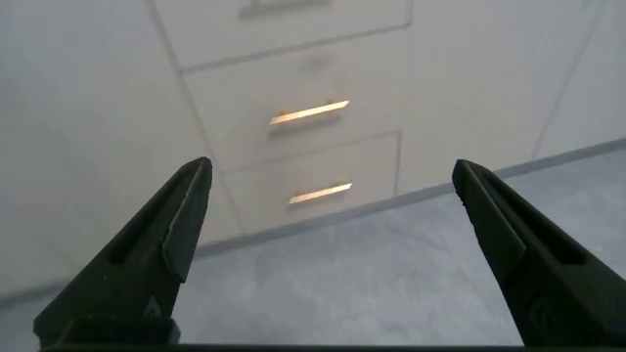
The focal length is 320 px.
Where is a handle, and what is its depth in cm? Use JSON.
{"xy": [334, 107], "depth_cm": 64.9}
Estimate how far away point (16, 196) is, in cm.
61.6
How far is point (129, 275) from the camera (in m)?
0.070
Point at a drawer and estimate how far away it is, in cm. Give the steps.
Pixel: (355, 166)
Endpoints: (236, 204), (395, 163)
Size in the image = sqrt((395 - 236)**2 + (204 - 163)**2) = 164 px
True size ~ 41.0 cm
Distance from the camera = focal length * true size / size in the image = 320 * 41.0 / 164 = 80.0 cm
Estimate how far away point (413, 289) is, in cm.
76.8
